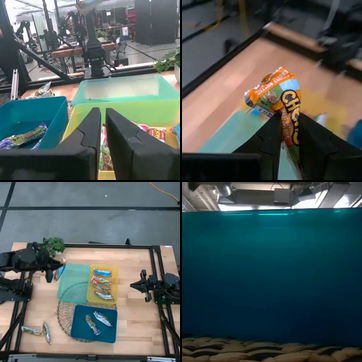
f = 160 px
[request] how far away is the orange granola bar near (273, 92) from the camera in this shot
A) 217 mm B) 104 mm C) 72 mm D) 150 mm
[reply] B) 104 mm
[request] Which is the more distant of the spot at pixel (218, 48) and the spot at pixel (237, 14)?
A) the spot at pixel (237, 14) B) the spot at pixel (218, 48)
[reply] A) the spot at pixel (237, 14)
[request] I want to know how far the spot at pixel (214, 130) is from the camera.
A) 1191 mm B) 843 mm C) 596 mm D) 422 mm
[reply] D) 422 mm
[request] depth from camera for the spot at pixel (318, 87)
A) 292 mm B) 628 mm C) 136 mm
[reply] B) 628 mm
[request] Report the depth value at the spot at pixel (236, 31).
A) 2265 mm B) 1500 mm
[reply] A) 2265 mm
[request] The spot at pixel (214, 130) from the orange granola bar near (273, 92), distance?
A) 229 mm B) 961 mm C) 369 mm D) 595 mm
[reply] C) 369 mm
